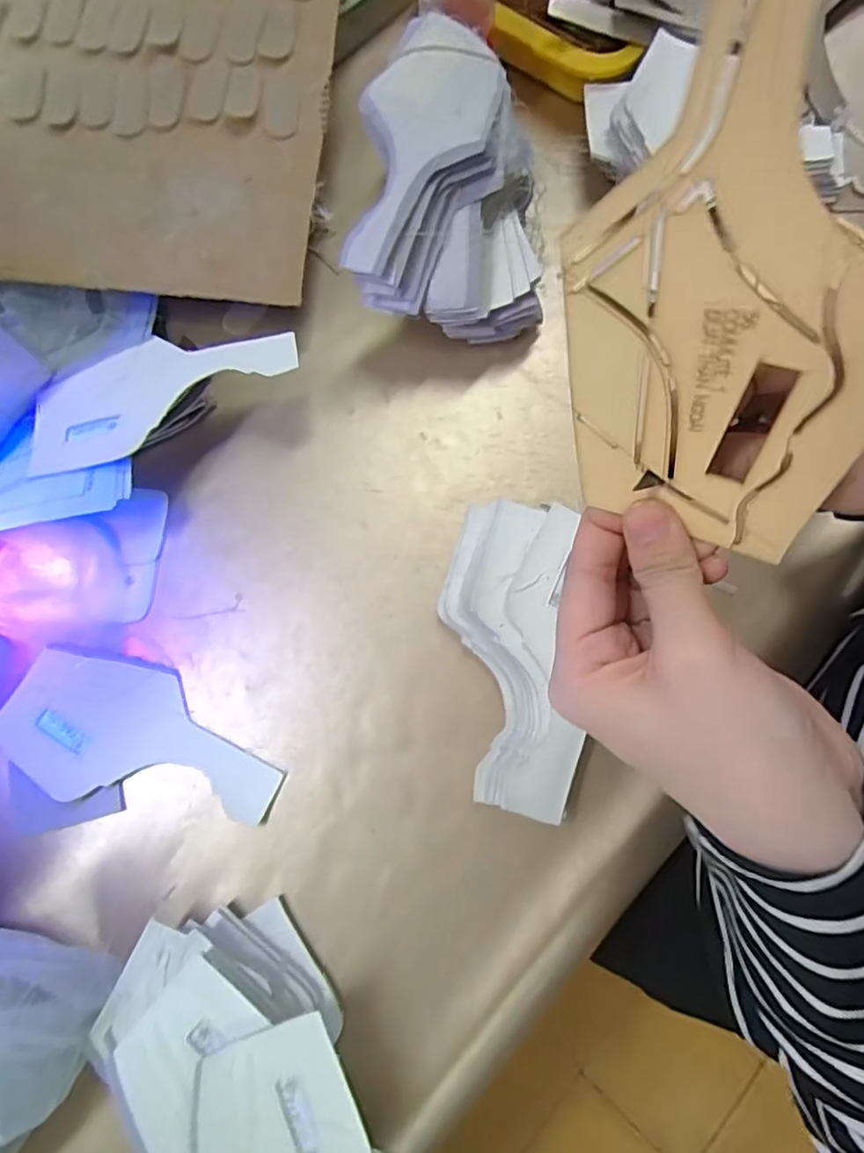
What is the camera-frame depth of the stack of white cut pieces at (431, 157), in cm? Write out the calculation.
Edge pixels: (431, 10), (445, 336)
Physical size parallel to the image plane ≈ 21.2 cm
Size in the image = sqrt((445 - 431)^2 + (336 - 10)^2) = 326 px
Focal length ≈ 590 px
Depth = focal length * physical size / size in the image = 590 * 21.2 / 326 = 38.4 cm
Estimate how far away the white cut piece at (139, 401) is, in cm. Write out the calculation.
Edge pixels: (28, 469), (295, 335)
Physical size parallel to the image plane ≈ 18.1 cm
Size in the image = sqrt((295 - 28)^2 + (469 - 335)^2) = 299 px
Depth = focal length * physical size / size in the image = 590 * 18.1 / 299 = 35.7 cm
